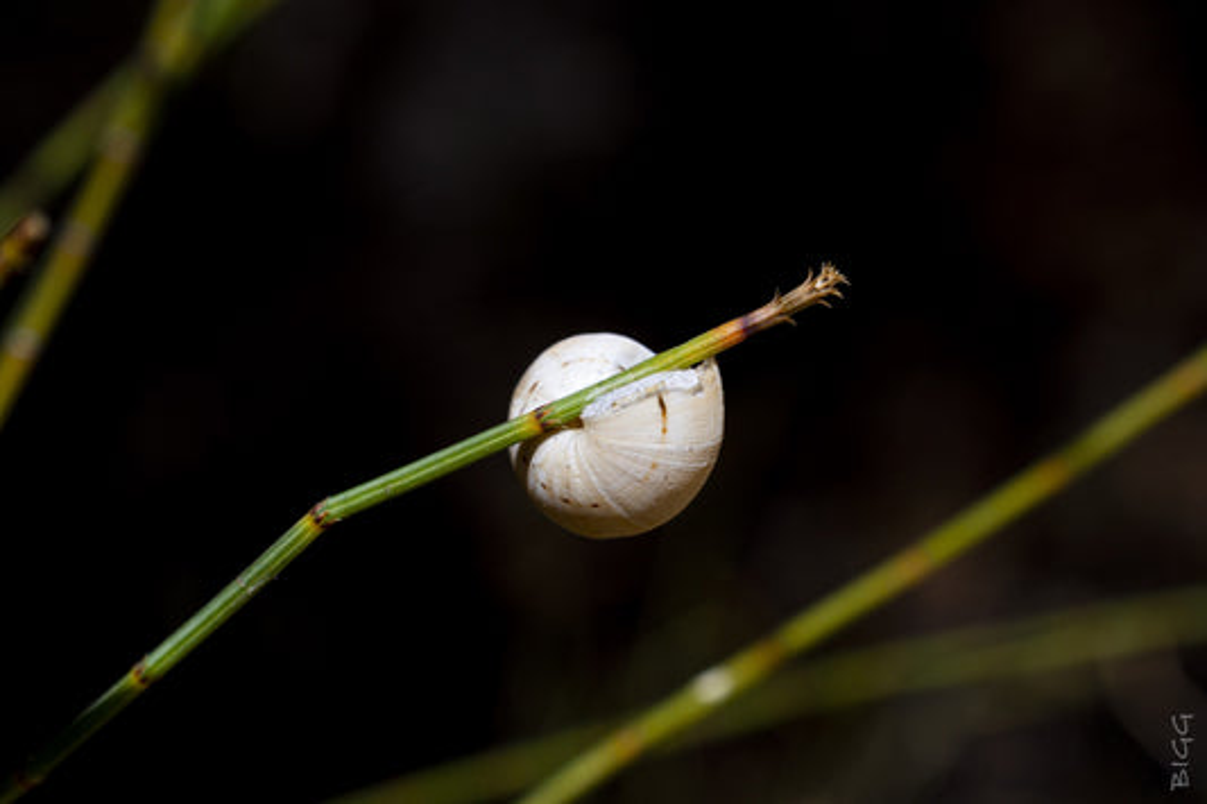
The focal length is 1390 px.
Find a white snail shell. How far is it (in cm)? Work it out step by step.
Pixel: (619, 438)
Endpoints: (512, 458), (723, 417)
Span in the image = sqrt((723 - 512)^2 + (458 - 417)^2) = 215 px
Actual span: about 1.4 cm
Depth = focal length * actual span / span in the image = 1390 * 1.4 / 215 = 9.1 cm
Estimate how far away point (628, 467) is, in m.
0.090
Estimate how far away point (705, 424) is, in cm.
9.1
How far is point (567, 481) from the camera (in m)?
0.092
